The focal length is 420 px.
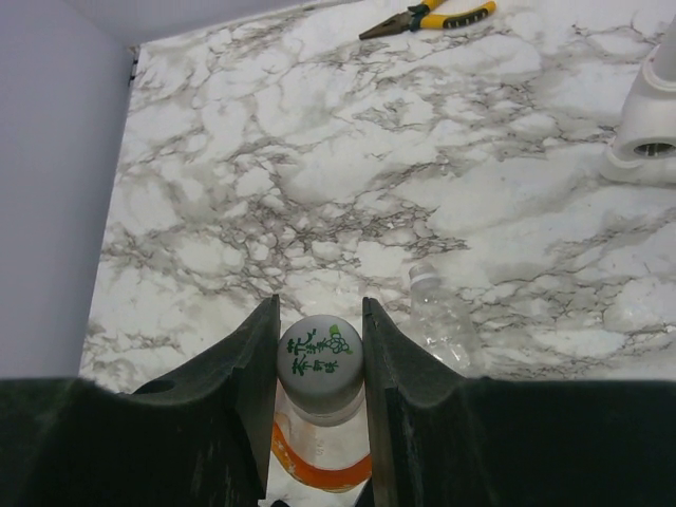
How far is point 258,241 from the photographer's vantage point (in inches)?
21.33

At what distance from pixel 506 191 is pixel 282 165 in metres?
0.280

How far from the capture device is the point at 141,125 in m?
0.661

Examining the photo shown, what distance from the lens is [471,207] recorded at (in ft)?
1.473

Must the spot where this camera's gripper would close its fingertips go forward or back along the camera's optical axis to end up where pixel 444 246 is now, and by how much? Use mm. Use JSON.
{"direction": "forward", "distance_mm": 304}

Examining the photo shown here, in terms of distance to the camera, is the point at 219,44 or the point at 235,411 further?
the point at 219,44

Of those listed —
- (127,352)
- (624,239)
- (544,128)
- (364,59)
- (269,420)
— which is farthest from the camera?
(127,352)

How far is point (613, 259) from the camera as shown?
0.392 m

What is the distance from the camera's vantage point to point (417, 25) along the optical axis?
1.652 feet

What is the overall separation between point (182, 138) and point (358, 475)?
1.909 feet

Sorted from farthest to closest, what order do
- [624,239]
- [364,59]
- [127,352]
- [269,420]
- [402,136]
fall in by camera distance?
[127,352], [364,59], [402,136], [624,239], [269,420]

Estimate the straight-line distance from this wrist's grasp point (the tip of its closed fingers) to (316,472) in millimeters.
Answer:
70

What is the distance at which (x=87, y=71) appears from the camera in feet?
2.165

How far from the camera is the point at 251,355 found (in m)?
0.098

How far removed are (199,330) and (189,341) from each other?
0.021m

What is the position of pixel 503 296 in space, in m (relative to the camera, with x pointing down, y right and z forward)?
(0.041, 0.166, 0.422)

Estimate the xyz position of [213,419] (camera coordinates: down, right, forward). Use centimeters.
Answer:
(2.9, -2.2, 7.2)

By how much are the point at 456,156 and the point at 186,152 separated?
15.48 inches

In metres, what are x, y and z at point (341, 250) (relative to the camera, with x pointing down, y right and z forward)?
(-0.007, 0.000, 0.496)

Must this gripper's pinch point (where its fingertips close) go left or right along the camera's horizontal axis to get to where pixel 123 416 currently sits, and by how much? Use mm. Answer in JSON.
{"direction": "left", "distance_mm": 18}

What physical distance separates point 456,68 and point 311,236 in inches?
10.35

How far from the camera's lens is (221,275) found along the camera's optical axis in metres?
0.554

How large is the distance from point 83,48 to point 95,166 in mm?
187

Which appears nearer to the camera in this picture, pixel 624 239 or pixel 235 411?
pixel 235 411

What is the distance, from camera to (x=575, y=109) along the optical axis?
42.7 cm

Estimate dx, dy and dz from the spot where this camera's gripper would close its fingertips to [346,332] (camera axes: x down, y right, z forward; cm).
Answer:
(0.6, 0.8, -1.1)

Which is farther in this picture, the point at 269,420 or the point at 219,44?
the point at 219,44
